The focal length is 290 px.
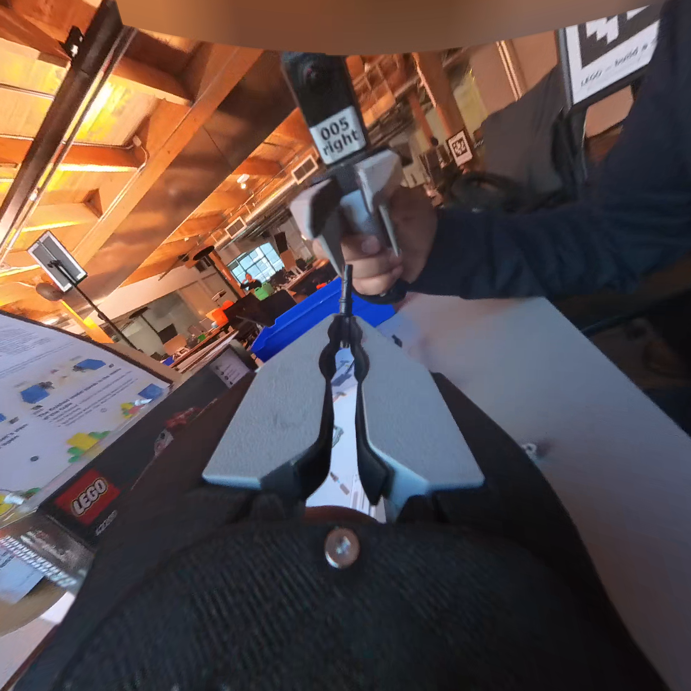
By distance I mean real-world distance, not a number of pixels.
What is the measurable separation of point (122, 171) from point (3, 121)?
1.490 metres

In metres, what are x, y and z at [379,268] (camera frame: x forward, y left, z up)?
(0.241, -0.028, 0.064)

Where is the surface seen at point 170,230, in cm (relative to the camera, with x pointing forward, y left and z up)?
(459.4, 278.0, 182.8)

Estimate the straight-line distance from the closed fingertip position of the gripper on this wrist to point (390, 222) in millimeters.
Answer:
70

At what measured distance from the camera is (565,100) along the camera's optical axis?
0.786m

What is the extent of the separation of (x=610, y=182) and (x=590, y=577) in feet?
1.185

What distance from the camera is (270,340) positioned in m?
0.546

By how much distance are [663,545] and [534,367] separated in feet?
0.476

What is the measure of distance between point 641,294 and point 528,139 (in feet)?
3.385

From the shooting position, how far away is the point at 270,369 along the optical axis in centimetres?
9.7

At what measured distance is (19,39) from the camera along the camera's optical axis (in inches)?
79.95

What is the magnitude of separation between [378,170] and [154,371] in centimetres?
50.3

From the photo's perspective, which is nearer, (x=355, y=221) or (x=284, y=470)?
(x=284, y=470)

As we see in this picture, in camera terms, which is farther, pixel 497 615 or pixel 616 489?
pixel 616 489

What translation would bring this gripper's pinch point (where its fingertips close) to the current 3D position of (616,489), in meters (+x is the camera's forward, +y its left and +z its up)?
(-0.005, -0.138, -0.088)

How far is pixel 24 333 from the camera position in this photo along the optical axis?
45.4 cm

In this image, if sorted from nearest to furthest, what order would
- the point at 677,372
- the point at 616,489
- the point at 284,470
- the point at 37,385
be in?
the point at 284,470, the point at 616,489, the point at 37,385, the point at 677,372

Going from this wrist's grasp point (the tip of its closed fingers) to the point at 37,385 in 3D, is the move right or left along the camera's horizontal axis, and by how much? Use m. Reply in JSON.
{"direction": "left", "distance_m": 0.412}

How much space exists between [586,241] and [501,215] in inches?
3.32

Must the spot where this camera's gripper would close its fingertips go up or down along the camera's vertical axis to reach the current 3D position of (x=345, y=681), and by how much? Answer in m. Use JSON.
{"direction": "down", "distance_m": 0.058}

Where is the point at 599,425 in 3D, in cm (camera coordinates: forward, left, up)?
(17.9, -15.7, -4.9)

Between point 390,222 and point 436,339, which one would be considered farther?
point 436,339

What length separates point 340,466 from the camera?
0.278 meters

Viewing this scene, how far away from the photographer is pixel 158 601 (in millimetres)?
44

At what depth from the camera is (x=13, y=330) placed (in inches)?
17.86

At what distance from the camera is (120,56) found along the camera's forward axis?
7.683 feet

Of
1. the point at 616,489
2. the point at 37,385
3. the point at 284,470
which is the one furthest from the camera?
the point at 37,385
